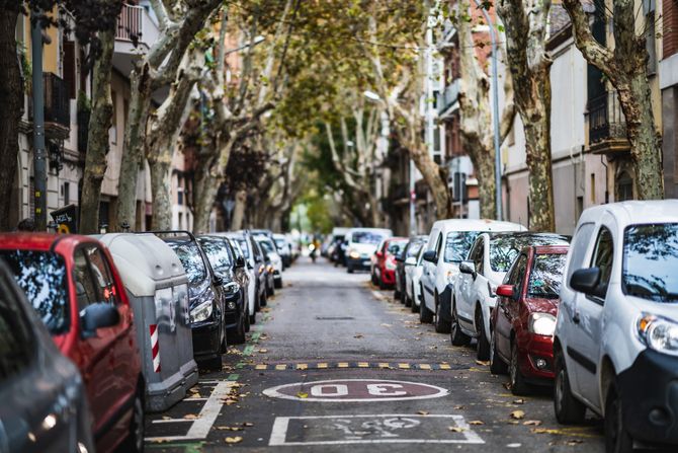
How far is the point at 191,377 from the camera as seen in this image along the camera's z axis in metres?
12.6

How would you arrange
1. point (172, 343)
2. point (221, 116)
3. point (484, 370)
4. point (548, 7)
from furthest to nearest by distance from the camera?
point (221, 116)
point (548, 7)
point (484, 370)
point (172, 343)

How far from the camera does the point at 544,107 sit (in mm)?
23250

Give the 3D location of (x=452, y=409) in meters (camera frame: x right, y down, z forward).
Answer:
(1.03, 1.65, 11.52)

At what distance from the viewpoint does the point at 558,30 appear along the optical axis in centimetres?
3691

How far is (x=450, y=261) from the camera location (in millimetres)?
20984

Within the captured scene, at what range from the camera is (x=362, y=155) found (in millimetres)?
75312

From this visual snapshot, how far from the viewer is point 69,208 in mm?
20828

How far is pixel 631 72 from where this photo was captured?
54.7 feet

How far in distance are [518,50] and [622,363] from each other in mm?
14572

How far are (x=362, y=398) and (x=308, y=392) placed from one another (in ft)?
2.41

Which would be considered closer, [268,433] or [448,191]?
[268,433]

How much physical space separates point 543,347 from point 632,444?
394 centimetres

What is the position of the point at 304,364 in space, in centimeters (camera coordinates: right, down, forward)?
(-43, 170, 1573)

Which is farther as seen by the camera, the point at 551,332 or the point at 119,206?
the point at 119,206

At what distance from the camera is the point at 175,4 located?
25.1 meters

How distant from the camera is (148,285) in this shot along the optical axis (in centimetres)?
1086

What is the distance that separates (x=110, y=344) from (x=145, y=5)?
3158 centimetres

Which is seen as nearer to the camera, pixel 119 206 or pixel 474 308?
pixel 474 308

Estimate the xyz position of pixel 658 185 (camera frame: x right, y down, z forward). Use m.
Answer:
(4.22, -0.54, 16.89)

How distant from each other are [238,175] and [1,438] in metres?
52.7

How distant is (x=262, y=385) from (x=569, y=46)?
24.3 m

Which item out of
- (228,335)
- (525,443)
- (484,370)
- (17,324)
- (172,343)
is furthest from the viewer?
(228,335)
